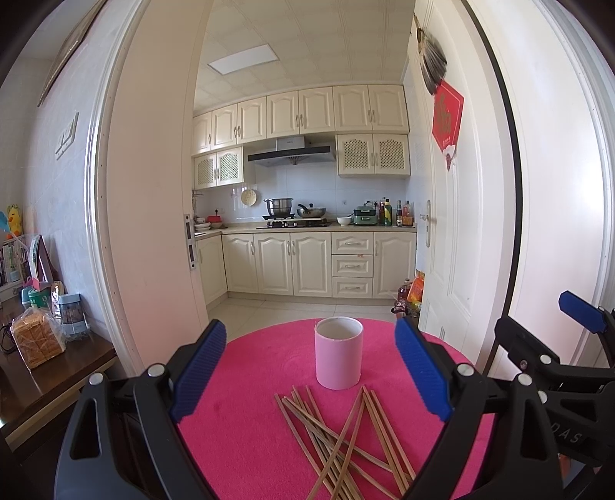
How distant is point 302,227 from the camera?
2.456 metres

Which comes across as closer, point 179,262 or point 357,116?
point 179,262

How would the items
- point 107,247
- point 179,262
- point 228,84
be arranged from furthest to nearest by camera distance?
1. point 228,84
2. point 179,262
3. point 107,247

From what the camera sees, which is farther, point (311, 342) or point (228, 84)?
point (228, 84)

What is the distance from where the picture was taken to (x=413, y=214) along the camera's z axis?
2.191m

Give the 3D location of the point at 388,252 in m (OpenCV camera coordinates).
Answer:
(0.753, -0.046, 2.177)

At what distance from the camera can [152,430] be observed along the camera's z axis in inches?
1.67

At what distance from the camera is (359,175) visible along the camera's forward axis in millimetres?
2427

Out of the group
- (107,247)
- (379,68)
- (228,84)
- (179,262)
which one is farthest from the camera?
(228,84)

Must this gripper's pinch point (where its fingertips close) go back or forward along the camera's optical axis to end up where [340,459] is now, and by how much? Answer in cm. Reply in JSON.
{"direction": "forward", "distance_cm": 8.9}

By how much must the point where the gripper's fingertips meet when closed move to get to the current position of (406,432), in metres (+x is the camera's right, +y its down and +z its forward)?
(0.138, 0.217, 0.119)

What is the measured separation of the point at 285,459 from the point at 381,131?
2563 mm

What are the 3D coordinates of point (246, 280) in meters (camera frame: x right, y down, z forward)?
(-0.711, 0.258, 2.607)

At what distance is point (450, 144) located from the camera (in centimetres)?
71.1

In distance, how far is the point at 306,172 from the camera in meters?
2.665

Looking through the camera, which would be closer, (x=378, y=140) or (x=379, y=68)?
(x=379, y=68)

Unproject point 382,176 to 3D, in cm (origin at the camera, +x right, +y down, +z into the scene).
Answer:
(79.1, -87.6, 238.9)

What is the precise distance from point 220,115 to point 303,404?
307.4cm

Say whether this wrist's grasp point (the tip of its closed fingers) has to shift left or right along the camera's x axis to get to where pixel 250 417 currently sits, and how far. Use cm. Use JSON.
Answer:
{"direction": "left", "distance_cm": 9.2}

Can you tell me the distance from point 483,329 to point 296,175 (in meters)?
2.577

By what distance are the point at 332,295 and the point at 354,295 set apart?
23.1 cm

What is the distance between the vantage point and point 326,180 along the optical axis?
103.56 inches

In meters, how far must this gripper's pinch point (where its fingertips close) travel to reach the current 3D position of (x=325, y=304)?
2.339

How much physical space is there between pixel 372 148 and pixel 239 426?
8.223 feet

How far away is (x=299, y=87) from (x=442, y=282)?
95.10 inches

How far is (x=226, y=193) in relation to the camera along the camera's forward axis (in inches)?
117.15

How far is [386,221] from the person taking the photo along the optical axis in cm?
227.5
